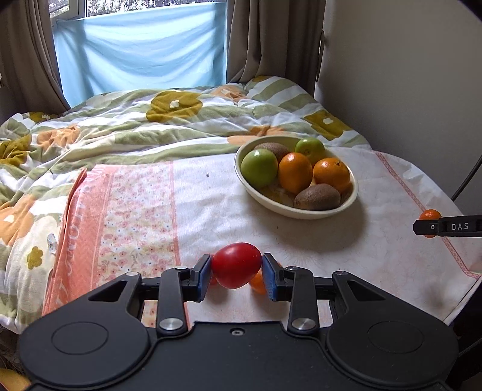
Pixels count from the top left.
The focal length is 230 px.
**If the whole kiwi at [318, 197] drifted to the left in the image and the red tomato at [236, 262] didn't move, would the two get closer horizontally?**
Yes.

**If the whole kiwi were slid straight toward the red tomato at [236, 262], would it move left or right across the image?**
Left.

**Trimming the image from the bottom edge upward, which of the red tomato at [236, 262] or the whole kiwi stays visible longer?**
The whole kiwi.

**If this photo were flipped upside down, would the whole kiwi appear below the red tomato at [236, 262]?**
Yes.

